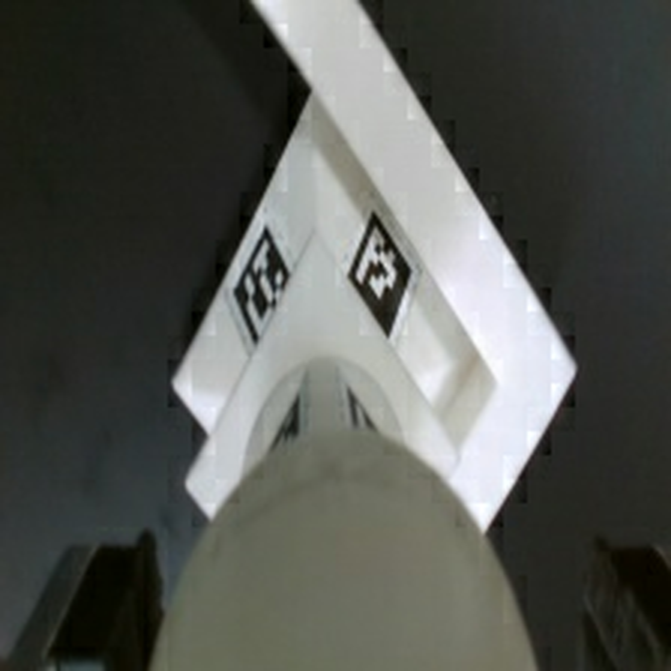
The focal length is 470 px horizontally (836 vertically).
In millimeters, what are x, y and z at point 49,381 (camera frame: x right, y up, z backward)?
(-117, -12, -191)

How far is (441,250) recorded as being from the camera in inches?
6.28

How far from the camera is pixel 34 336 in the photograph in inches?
7.42

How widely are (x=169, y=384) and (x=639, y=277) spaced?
192mm

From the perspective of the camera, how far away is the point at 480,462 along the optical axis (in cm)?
16.9

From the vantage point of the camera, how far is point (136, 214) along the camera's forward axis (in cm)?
18.2

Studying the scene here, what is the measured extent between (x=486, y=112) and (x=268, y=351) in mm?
104

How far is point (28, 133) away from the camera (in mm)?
177

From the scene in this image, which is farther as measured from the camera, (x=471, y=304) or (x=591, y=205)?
(x=591, y=205)

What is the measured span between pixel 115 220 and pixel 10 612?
11.3cm

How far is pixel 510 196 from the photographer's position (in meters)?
0.185

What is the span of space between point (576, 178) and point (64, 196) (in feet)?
0.645

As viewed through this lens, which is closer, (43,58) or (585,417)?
(43,58)

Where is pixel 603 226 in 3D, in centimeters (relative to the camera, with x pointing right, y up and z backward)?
(10.4, 2.3, -18.8)

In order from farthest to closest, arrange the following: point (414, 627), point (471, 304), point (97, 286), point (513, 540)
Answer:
1. point (513, 540)
2. point (97, 286)
3. point (471, 304)
4. point (414, 627)

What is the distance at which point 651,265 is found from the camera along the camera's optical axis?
0.191 metres

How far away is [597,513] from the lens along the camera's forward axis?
20.6 centimetres

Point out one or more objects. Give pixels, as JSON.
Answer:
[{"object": "bulb", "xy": [336, 495]}]
